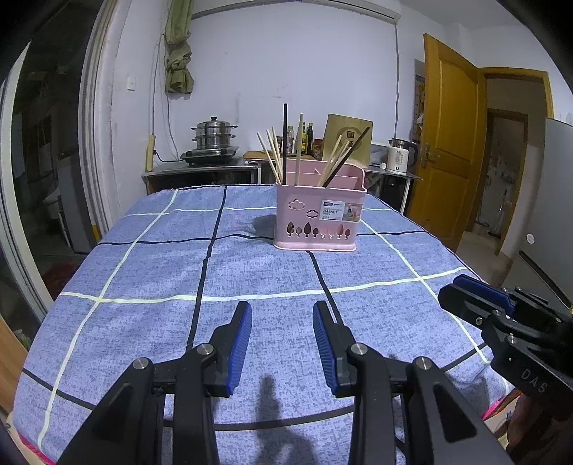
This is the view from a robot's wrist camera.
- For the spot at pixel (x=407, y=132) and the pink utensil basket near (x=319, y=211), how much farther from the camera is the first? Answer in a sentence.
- The depth of the spot at pixel (x=407, y=132) exceeds that of the pink utensil basket near (x=319, y=211) by 1.158 metres.
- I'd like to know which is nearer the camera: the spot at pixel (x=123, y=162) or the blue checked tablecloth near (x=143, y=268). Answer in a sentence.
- Between the spot at pixel (x=123, y=162) and the blue checked tablecloth near (x=143, y=268), the one more in the foreground is the blue checked tablecloth near (x=143, y=268).
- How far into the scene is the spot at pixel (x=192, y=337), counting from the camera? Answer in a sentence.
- From the lens, the spot at pixel (x=192, y=337) is about 0.202 metres away.
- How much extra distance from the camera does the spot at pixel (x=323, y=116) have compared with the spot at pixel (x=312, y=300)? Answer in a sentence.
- In this image, the spot at pixel (x=323, y=116) is behind the spot at pixel (x=312, y=300) by roughly 1.185 metres.
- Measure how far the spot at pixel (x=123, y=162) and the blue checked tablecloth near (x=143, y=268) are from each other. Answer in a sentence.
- The distance separating the spot at pixel (x=123, y=162) and the blue checked tablecloth near (x=143, y=268) is roughly 1.027 metres.
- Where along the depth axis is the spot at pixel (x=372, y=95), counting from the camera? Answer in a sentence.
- The spot at pixel (x=372, y=95) has a depth from the camera of 1.346 metres.
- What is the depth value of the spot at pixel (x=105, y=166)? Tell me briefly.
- The depth of the spot at pixel (x=105, y=166) is 0.792 metres.
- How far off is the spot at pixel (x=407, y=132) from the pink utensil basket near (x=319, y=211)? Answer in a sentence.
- The 3D distance between the pink utensil basket near (x=319, y=211) and the spot at pixel (x=407, y=132) comes to 1.825 metres.
